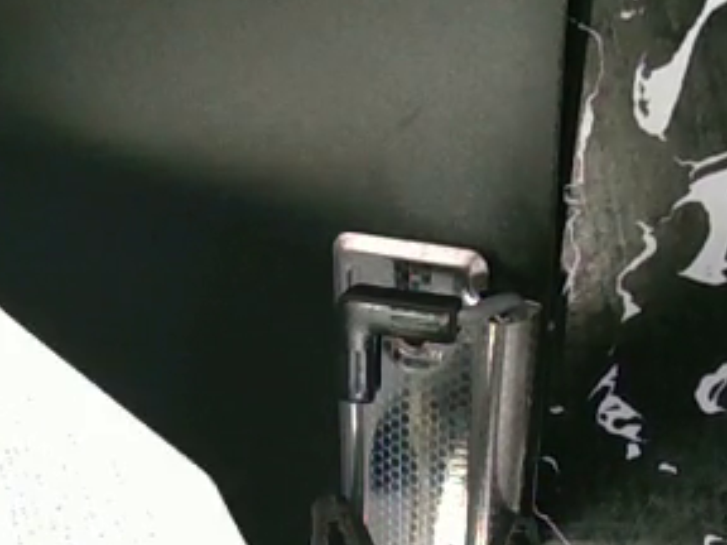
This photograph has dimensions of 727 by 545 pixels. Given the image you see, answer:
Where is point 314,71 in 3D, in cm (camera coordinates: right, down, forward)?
(-0.6, -2.6, 13.5)

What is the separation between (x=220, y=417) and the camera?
6.02 inches

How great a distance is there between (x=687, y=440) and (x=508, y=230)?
37mm

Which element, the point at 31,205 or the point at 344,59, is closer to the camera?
the point at 344,59

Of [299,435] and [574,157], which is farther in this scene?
[299,435]

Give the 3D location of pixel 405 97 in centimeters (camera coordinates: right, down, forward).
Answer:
(0.6, -2.2, 13.2)

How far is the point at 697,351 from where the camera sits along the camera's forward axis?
0.125m

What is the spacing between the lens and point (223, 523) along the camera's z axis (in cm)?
16.3

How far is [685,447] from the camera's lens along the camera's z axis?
130mm

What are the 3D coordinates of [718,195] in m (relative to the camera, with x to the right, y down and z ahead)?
(0.042, -0.009, 0.117)

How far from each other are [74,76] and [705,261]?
0.089 metres

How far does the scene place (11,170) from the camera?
15.6 cm

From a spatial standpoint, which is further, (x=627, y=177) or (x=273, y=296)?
(x=273, y=296)

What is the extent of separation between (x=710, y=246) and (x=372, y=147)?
0.046 m

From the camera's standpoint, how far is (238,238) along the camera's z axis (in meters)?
0.144

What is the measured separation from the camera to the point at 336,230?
140mm

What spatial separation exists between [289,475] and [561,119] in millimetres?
69

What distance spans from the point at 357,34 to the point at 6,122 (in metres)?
0.056

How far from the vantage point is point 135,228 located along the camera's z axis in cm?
14.9

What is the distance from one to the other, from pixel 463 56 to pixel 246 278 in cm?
4.4

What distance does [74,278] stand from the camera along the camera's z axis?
0.156m
